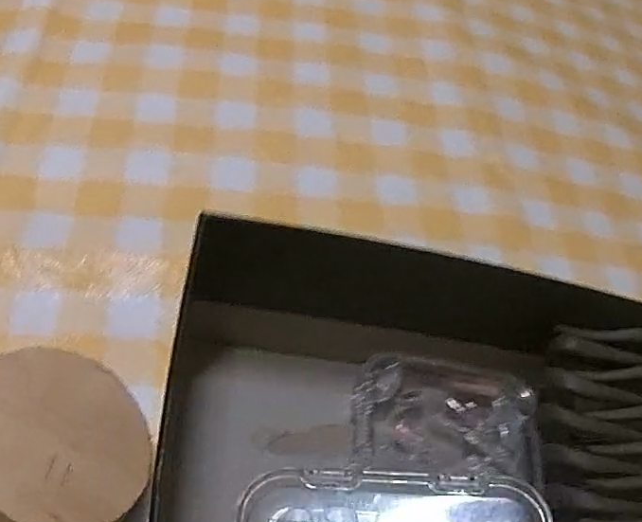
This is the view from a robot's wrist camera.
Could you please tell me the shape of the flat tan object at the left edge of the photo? It is round, like a disc.
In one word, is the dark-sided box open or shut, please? Open
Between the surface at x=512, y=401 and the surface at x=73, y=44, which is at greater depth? the surface at x=73, y=44
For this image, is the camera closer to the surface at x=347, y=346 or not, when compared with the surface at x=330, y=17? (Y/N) Y
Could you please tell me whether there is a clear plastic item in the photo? Yes, there is.
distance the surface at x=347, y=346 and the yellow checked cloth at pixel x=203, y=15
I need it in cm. 22.6 cm
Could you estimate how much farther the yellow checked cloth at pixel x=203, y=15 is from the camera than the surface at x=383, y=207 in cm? 5.5 cm
